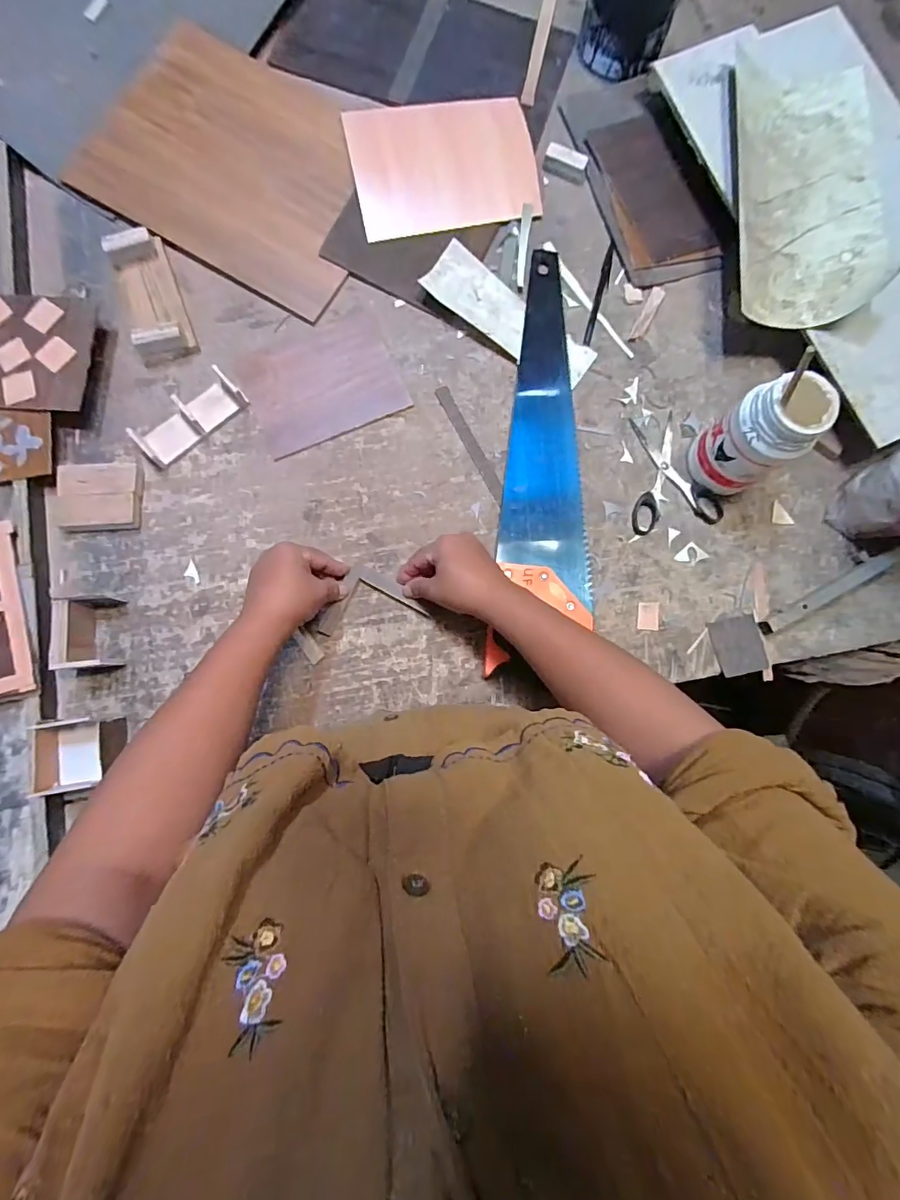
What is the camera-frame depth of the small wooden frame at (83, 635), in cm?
48.5
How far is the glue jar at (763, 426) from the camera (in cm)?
49.6
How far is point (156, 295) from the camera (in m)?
0.532
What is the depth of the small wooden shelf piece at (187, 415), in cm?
53.0
